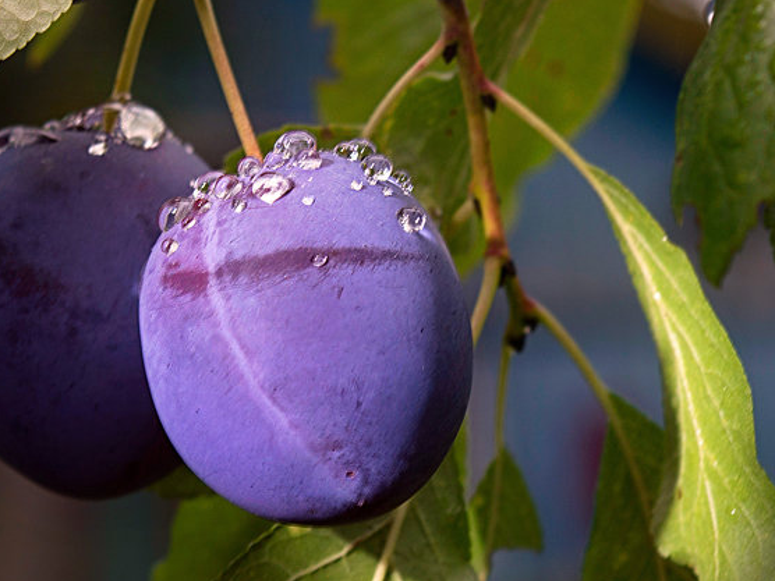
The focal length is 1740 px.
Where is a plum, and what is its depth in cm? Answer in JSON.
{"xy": [307, 332], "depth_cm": 18.3}
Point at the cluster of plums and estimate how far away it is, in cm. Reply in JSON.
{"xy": [201, 319], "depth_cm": 18.6}
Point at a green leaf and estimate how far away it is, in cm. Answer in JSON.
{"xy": [700, 432], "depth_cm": 19.5}
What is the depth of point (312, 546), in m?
0.219
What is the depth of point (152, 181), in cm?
21.7
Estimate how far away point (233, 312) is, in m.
0.184
